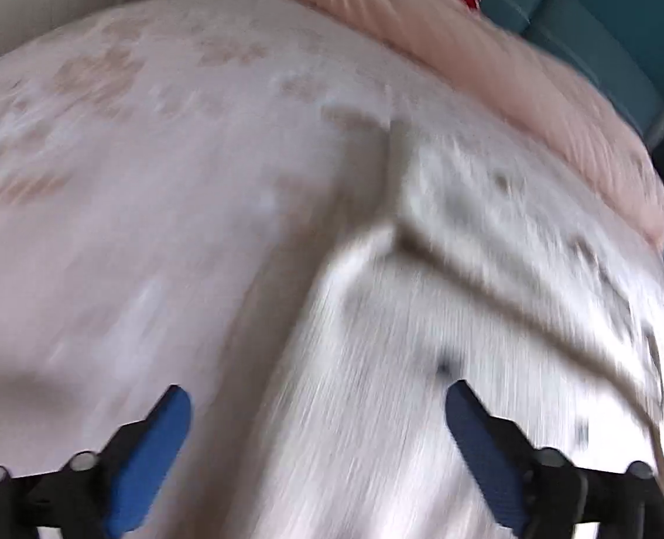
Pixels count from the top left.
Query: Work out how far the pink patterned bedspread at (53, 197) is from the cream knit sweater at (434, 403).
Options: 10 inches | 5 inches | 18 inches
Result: 10 inches
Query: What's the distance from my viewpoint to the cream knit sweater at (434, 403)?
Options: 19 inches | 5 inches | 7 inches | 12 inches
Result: 7 inches
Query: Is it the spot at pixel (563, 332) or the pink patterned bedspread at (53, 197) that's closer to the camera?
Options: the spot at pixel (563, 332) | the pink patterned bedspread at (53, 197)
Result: the pink patterned bedspread at (53, 197)
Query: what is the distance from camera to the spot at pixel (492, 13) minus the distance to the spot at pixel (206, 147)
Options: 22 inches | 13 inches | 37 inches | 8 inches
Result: 37 inches
